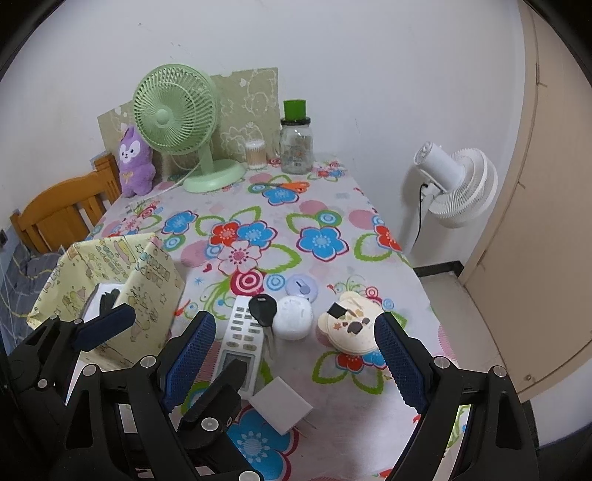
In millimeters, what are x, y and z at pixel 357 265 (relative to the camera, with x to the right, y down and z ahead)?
(92, 17, 319)

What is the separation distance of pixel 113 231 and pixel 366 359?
57.9cm

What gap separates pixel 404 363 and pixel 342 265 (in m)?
0.25

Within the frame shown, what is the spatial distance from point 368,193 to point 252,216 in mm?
514

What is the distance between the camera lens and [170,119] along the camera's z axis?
1.130 feet

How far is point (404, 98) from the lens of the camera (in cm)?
53.0

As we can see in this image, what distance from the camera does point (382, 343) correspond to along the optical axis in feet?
0.34

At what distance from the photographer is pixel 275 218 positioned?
41.0cm

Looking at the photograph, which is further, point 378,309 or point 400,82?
point 400,82

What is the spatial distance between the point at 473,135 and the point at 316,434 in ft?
3.37

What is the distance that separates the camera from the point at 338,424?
6.69 inches

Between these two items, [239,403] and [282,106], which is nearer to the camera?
[239,403]

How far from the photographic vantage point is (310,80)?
1.629 ft

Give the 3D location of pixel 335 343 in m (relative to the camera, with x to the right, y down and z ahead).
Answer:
(0.045, 0.096, 0.228)

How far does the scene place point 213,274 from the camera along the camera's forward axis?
1.042 feet

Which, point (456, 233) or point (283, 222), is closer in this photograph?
point (283, 222)

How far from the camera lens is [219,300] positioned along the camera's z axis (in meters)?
0.28

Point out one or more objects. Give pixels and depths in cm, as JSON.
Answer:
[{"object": "table", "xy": [326, 207], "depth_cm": 43.2}, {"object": "round white case", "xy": [296, 328], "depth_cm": 23.4}, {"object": "black key", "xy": [262, 307], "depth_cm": 24.2}, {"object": "bear-shaped dish", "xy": [352, 329], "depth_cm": 23.7}, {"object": "yellow paper box", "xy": [155, 274], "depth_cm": 22.7}, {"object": "small white plug", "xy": [279, 407], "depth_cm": 16.7}]
